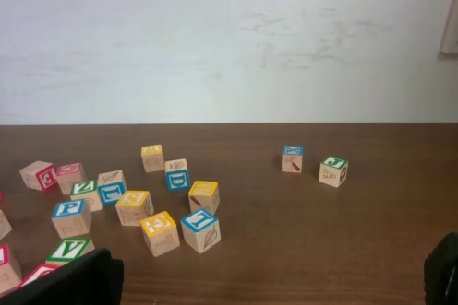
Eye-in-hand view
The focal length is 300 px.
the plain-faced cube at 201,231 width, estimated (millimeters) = 41
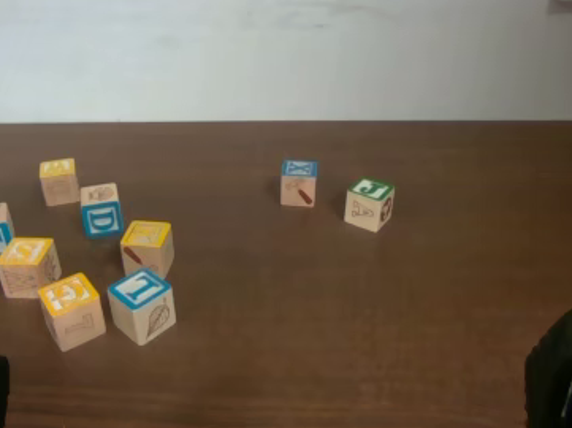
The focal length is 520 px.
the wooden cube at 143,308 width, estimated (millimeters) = 43
